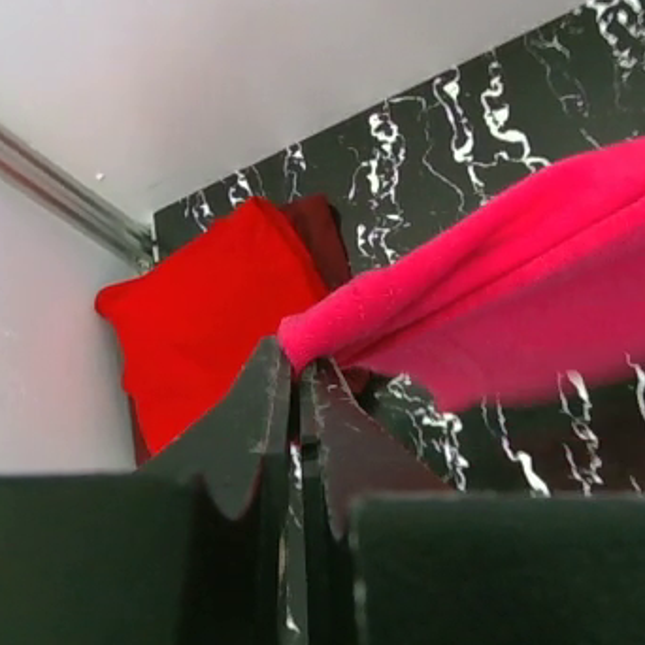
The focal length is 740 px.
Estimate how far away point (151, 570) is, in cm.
3.2
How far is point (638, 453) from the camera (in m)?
0.514
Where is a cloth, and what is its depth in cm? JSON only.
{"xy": [189, 321], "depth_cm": 64.9}
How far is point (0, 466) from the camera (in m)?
0.525
